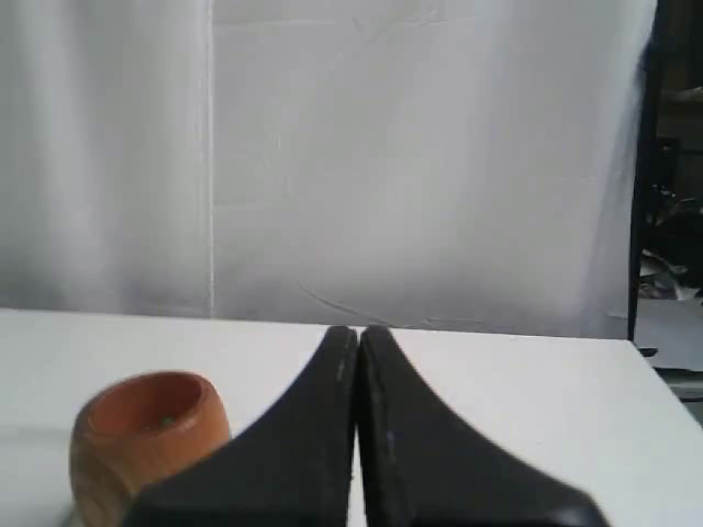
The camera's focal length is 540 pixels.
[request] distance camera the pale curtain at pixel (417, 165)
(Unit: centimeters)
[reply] 76.1 cm
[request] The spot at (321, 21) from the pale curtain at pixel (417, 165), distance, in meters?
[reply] 0.235 m
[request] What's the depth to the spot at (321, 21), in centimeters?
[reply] 73.7 cm
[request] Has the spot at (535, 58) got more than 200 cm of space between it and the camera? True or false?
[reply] false
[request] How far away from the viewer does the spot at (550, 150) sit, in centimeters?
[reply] 72.1 cm
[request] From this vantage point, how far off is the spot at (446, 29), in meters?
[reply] 0.712 m
